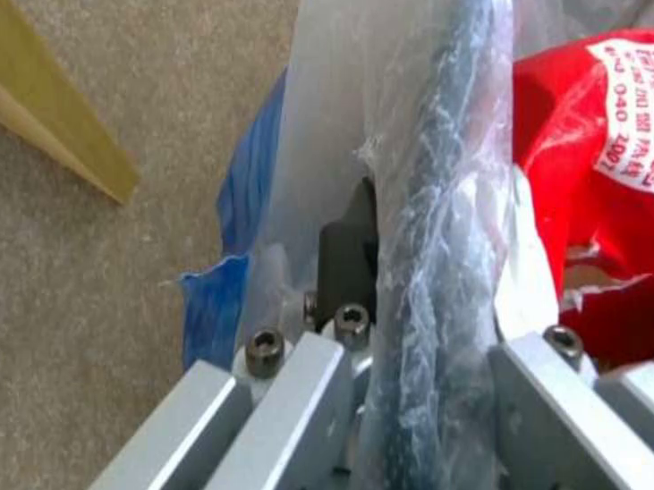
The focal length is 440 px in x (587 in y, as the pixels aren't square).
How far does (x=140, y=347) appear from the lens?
1.239 ft

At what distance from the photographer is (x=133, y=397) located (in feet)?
1.224

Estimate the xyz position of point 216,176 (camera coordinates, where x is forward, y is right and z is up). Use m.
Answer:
(0.403, -0.101, 0.048)

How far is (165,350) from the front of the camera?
381 mm

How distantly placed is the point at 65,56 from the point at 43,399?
22.4 cm

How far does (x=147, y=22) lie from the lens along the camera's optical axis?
1.332 ft

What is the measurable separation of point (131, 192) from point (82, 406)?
13.9cm

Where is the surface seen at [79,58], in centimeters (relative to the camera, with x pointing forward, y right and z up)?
(39.5, -22.5, 12.8)

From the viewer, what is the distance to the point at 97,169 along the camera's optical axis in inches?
12.27

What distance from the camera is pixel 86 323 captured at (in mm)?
372

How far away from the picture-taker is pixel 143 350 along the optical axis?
1.240 ft

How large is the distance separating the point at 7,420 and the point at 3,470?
2.8 centimetres

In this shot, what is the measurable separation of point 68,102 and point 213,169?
0.548 feet

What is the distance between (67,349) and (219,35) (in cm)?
24.8

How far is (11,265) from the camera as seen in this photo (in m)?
0.366

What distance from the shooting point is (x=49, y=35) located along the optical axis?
15.45 inches

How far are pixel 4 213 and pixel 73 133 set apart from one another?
0.536 feet

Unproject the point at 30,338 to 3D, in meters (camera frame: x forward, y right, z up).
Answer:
(0.363, -0.241, -0.057)
